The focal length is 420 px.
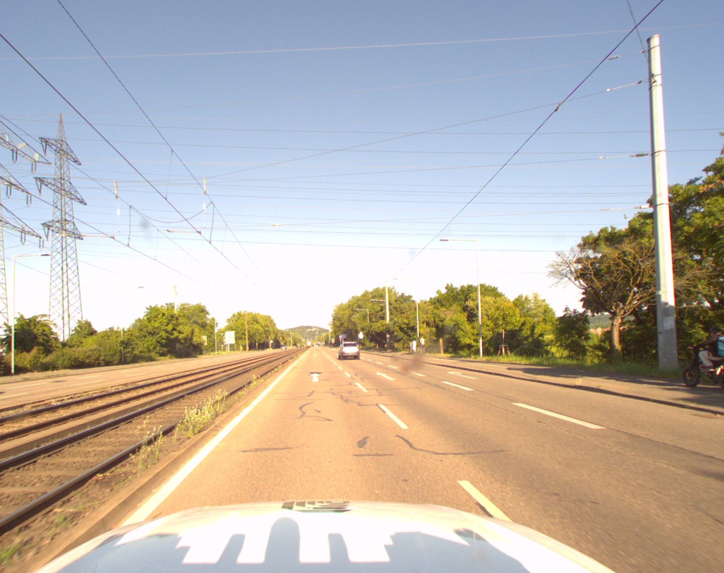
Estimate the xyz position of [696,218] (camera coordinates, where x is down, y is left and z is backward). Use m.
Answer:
(-2.19, -11.64, -16.85)

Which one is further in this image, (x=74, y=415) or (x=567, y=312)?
(x=567, y=312)

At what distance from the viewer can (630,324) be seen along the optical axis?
25.5m

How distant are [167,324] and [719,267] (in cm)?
5566

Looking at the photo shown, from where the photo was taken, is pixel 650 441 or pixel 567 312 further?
pixel 567 312

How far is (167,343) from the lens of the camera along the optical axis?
6131cm

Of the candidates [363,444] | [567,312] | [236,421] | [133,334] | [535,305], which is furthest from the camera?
[535,305]

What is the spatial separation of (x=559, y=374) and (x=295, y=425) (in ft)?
41.6

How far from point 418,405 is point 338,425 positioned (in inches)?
122

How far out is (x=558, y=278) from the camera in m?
20.3

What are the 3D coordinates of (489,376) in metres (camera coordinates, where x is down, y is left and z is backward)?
(3.65, -4.99, -17.25)

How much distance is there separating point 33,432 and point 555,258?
1972 centimetres

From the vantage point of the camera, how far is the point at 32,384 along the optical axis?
774 inches

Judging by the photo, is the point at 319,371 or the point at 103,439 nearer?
the point at 103,439

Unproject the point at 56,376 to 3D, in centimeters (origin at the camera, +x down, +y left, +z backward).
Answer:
(607, 2147, -2629)

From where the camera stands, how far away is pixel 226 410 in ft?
27.0

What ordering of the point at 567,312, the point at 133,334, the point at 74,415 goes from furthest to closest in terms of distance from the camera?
the point at 133,334 → the point at 567,312 → the point at 74,415

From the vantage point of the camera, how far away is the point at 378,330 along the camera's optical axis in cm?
7014

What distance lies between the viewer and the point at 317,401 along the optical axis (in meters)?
10.5

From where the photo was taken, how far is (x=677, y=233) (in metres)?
18.8

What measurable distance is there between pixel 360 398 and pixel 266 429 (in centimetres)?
448

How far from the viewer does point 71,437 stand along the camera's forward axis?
6.36 m

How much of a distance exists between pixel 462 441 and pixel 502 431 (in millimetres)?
1118
